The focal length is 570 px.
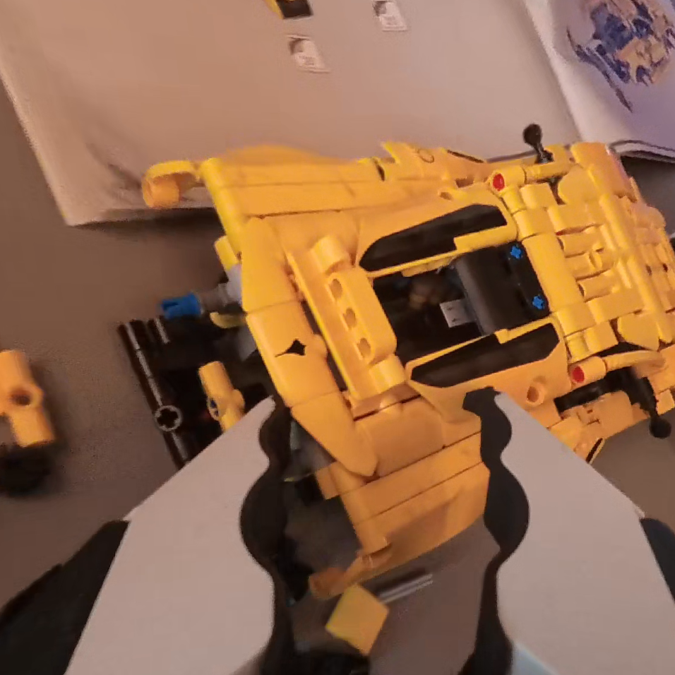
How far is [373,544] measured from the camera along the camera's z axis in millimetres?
132

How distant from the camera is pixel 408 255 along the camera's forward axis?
159 mm

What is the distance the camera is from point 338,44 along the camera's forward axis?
26.5cm

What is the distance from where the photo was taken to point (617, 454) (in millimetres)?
261

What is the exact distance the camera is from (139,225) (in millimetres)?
191

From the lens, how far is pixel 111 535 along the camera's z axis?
88 mm

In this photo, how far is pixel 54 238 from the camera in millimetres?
177

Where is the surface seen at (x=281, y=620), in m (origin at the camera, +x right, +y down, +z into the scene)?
(-0.007, 0.038, 0.070)

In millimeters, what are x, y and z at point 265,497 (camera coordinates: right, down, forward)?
(-12, 29, 98)

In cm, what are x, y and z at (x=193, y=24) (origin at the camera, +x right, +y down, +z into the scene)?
(-4.8, -10.4, 23.1)

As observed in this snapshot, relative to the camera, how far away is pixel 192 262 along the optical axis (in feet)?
0.637

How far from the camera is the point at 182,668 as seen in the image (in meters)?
0.064
